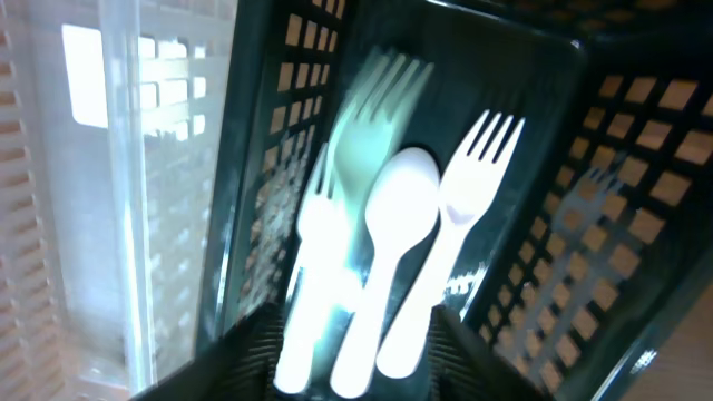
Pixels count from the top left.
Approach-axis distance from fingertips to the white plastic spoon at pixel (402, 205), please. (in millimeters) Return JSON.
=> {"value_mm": 83}
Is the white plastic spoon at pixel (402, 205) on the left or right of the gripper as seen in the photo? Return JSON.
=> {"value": "right"}
